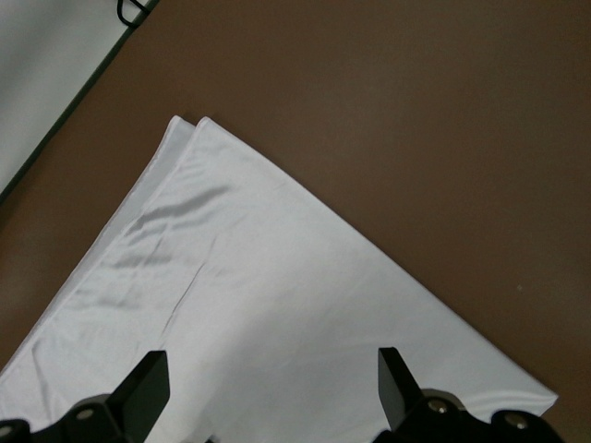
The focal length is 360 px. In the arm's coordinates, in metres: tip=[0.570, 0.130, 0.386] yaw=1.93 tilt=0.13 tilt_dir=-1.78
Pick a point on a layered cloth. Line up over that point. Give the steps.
Layered cloth: at (277, 277)
Going straight down, the gripper lands at: (315, 249)
Offset right in the picture ≈ -0.059 m
Offset up in the picture ≈ -0.043 m
Picture right, in the arm's axes = (cos(yaw), sin(yaw)) = (cos(1.93), sin(1.93)) = (-0.352, 0.936)
Picture up, in the arm's axes = (-sin(yaw), cos(yaw)) = (-0.936, -0.352)
Move = offset right × picture right + offset up × picture up = -0.059 × (-0.352, 0.936) + (-0.043) × (-0.936, -0.352) = (0.061, -0.040) m
Goal = tip + move = (0.570, 0.130) + (0.061, -0.040) = (0.631, 0.090) m
Distance to move = √(0.061² + (-0.040)²) = 0.073 m
Lined up to begin with (within 0.02 m)? 0.073 ≥ 0.02, so no
